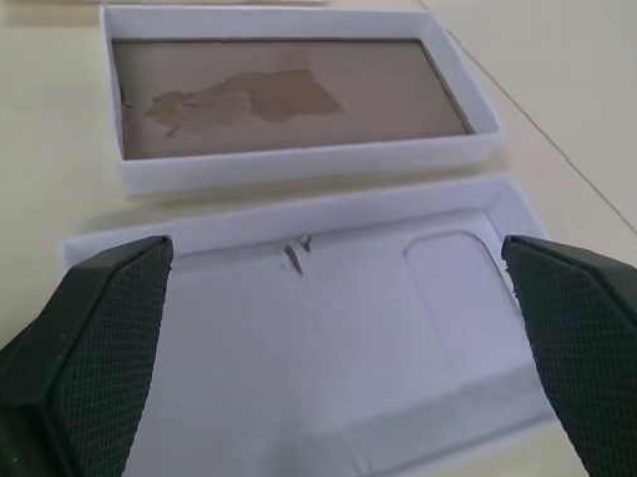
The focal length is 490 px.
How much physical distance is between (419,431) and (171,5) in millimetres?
215

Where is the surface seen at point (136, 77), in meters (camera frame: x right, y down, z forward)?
(-0.082, -0.072, 0.214)

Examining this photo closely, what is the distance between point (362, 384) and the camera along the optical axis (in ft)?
0.536

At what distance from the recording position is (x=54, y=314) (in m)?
0.064

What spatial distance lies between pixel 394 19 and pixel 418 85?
48mm

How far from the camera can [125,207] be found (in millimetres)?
179

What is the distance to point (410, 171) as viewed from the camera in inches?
8.59

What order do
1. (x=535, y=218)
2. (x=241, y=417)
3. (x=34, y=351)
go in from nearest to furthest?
(x=34, y=351) < (x=241, y=417) < (x=535, y=218)

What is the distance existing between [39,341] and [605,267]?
8.2 centimetres

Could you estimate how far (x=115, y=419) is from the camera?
0.070 metres

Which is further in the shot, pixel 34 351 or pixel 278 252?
pixel 278 252

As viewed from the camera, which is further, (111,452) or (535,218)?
(535,218)

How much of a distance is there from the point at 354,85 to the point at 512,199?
93 millimetres

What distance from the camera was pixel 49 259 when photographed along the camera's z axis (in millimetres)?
164

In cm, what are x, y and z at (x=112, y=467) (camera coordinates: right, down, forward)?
(-2.9, 3.2, 6.9)

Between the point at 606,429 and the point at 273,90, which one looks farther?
the point at 273,90

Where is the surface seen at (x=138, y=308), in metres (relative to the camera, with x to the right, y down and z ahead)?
(-0.030, 0.012, 0.081)

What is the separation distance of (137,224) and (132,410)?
11.0cm

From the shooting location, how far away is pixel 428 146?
215 mm

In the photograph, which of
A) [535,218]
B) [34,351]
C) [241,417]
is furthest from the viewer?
[535,218]

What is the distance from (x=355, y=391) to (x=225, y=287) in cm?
5.6

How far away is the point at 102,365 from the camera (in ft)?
0.218

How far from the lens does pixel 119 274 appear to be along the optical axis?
0.074m
